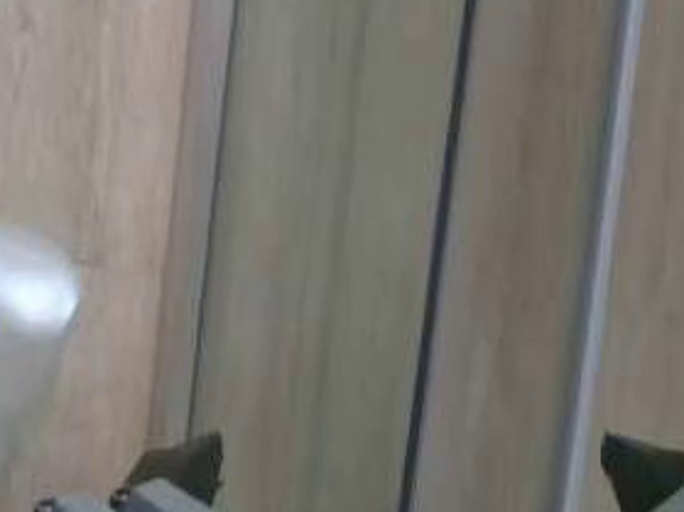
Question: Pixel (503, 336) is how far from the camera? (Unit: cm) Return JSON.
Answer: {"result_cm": 97.1}

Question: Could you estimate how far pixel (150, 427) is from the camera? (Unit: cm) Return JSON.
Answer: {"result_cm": 77.0}

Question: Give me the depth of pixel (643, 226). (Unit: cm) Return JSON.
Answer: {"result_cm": 104.7}

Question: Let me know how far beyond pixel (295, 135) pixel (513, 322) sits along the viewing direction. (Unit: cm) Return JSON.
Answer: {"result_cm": 18.6}

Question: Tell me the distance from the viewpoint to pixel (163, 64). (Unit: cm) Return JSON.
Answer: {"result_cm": 73.7}

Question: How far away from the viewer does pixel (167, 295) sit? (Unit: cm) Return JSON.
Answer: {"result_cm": 74.7}

